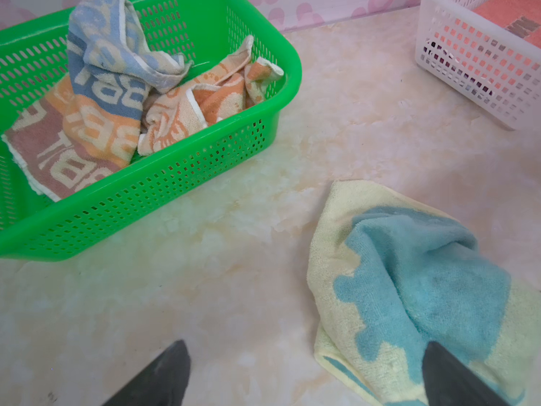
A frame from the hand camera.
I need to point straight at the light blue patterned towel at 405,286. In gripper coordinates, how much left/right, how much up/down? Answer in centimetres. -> right 9 cm, then down 6 cm
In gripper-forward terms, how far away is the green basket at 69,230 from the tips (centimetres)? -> 14 cm
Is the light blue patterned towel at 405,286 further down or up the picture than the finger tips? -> up
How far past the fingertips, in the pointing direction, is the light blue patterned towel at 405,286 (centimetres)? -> 10 cm
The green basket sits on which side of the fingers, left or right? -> left
